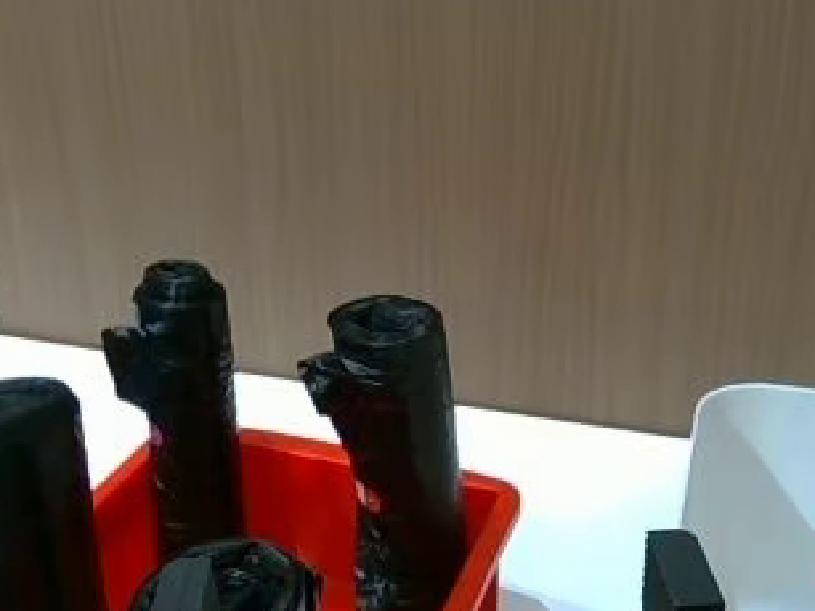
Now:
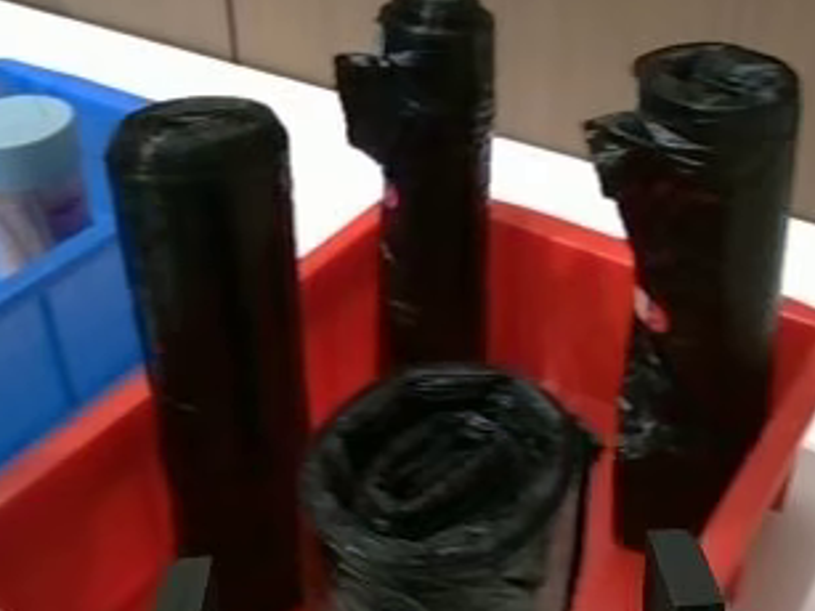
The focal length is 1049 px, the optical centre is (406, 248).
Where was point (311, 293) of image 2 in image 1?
[102, 522]
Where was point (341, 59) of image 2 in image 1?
[107, 333]
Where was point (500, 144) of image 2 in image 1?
[243, 380]
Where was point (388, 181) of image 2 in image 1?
[153, 424]
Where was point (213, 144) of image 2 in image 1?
[22, 415]
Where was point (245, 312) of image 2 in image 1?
[54, 540]
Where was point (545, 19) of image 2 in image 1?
[269, 271]
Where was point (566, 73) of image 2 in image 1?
[292, 313]
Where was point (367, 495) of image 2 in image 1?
out of view
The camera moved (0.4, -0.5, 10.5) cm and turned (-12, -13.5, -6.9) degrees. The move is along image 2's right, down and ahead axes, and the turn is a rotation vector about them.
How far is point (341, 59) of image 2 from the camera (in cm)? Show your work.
Same point in image 1: (107, 333)
Lens distortion: small
With the camera's turn undone = (107, 333) rotated by (12, 13.5, 6.9) degrees = (366, 92)
Shift in y = 92 - 59 = 33 px
Pixels from centre = 92 - 248 = -156 px
Depth = (focal length * move down - pixels from centre * move ahead) / shift = (1049 * (-0.5) - (-156) * 10.5) / 33 = (-524.5 - (-1638)) / 33 = 1113.5 / 33 = 33.7 cm
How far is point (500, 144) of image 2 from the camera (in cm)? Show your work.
Same point in image 1: (243, 380)
Lens distortion: small
With the camera's turn undone = (243, 380) rotated by (12, 13.5, 6.9) degrees = (491, 153)
Shift in x = 491 - 500 = -9 px, too small to triangulate
Estimated depth ~ 60.2 cm
